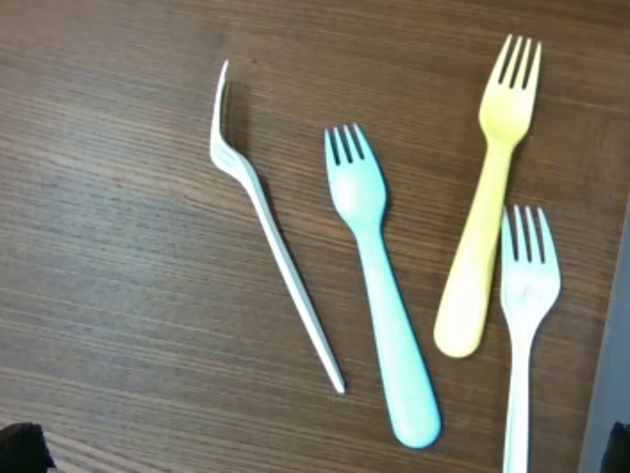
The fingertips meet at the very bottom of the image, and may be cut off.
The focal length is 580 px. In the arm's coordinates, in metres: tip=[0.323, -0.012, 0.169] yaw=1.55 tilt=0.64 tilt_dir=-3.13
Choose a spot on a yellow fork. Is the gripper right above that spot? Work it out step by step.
Yellow fork: at (511, 91)
Going straight down, the gripper lands at: (332, 390)
Offset right in the image: about 0.087 m
Offset up in the image: about 0.147 m
Image right, in the arm's axes = (cos(yaw), sin(yaw)) = (cos(1.55), sin(1.55)) = (0.021, 1.000)
Image up, in the arm's axes = (-sin(yaw), cos(yaw)) = (-1.000, 0.021)
Move = offset right * image right + offset up * image up = 0.087 * (0.021, 1.000) + 0.147 * (-1.000, 0.021) = (-0.145, 0.090) m
Target = tip + move = (0.323, -0.012) + (-0.145, 0.090) = (0.178, 0.078) m
Distance to move = sqrt((-0.145)^2 + 0.090^2) = 0.171 m
Lined up (within 0.02 m)? 0.171 >= 0.02, so no
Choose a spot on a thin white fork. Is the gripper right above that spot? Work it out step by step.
Thin white fork: at (530, 270)
Going straight down, the gripper lands at: (332, 390)
Offset right in the image: about 0.090 m
Offset up in the image: about 0.056 m
Image right, in the arm's axes = (cos(yaw), sin(yaw)) = (cos(1.55), sin(1.55)) = (0.021, 1.000)
Image up, in the arm's axes = (-sin(yaw), cos(yaw)) = (-1.000, 0.021)
Move = offset right * image right + offset up * image up = 0.090 * (0.021, 1.000) + 0.056 * (-1.000, 0.021) = (-0.054, 0.091) m
Target = tip + move = (0.323, -0.012) + (-0.054, 0.091) = (0.269, 0.079) m
Distance to move = sqrt((-0.054)^2 + 0.091^2) = 0.106 m
Lined up (within 0.02 m)? 0.106 >= 0.02, so no
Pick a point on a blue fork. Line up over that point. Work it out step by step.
Blue fork: at (352, 165)
Going straight down, the gripper lands at: (332, 390)
Offset right in the image: about 0.008 m
Offset up in the image: about 0.106 m
Image right, in the arm's axes = (cos(yaw), sin(yaw)) = (cos(1.55), sin(1.55)) = (0.021, 1.000)
Image up, in the arm's axes = (-sin(yaw), cos(yaw)) = (-1.000, 0.021)
Move = offset right * image right + offset up * image up = 0.008 * (0.021, 1.000) + 0.106 * (-1.000, 0.021) = (-0.106, 0.010) m
Target = tip + move = (0.323, -0.012) + (-0.106, 0.010) = (0.217, -0.002) m
Distance to move = sqrt((-0.106)^2 + 0.010^2) = 0.106 m
Lined up already (within 0.02 m)? 0.106 >= 0.02, so no
